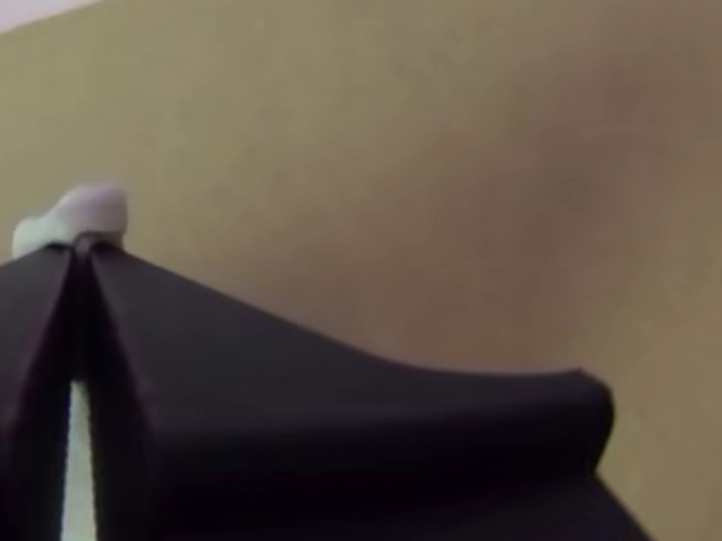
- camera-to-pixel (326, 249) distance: 28.5 centimeters
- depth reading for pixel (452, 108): 30.2 centimeters
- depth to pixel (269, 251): 28.9 centimeters
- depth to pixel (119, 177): 31.7 centimeters
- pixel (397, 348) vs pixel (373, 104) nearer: Pixel (397, 348)
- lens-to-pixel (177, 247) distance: 29.6 centimeters
